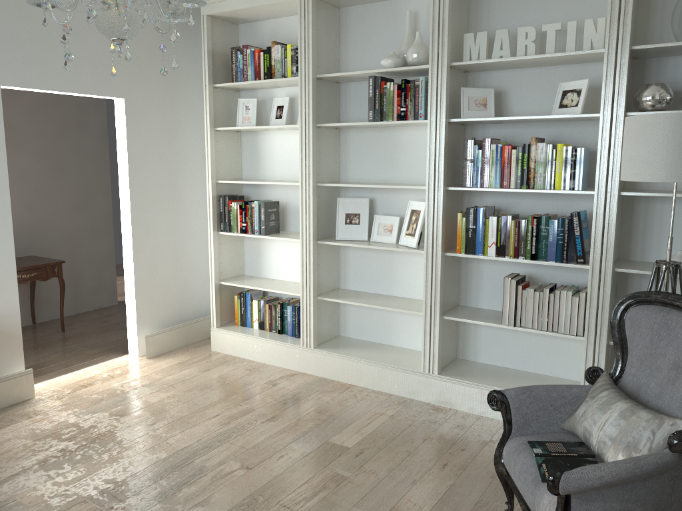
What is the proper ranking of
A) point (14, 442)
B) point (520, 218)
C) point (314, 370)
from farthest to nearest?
point (314, 370) > point (520, 218) > point (14, 442)

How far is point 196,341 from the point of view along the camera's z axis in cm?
509

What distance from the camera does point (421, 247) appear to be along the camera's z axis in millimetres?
3890

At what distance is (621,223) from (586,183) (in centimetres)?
32

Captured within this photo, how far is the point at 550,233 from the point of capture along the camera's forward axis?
3.35m

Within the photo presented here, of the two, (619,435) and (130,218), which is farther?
(130,218)

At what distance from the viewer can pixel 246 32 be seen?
472cm

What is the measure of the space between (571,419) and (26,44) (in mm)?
3799

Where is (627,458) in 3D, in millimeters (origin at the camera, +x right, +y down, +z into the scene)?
(940, 667, 1937)

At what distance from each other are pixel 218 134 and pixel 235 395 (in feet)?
6.71

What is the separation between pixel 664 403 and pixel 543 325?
125 centimetres

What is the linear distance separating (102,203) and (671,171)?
17.7 feet

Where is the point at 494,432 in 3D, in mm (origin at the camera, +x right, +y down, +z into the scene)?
(888, 1023, 3417)

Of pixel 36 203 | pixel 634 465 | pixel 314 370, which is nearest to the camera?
pixel 634 465

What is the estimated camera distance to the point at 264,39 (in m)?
4.64

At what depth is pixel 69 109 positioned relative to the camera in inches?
226

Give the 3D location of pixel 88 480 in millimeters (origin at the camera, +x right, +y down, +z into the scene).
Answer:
(-1239, 1102, 2895)

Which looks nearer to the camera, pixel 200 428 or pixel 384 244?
pixel 200 428

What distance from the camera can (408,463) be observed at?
306 cm

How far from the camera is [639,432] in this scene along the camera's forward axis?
2.10 m

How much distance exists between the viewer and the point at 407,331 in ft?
14.1

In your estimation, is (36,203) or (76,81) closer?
(76,81)

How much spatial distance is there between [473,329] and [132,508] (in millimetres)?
2364
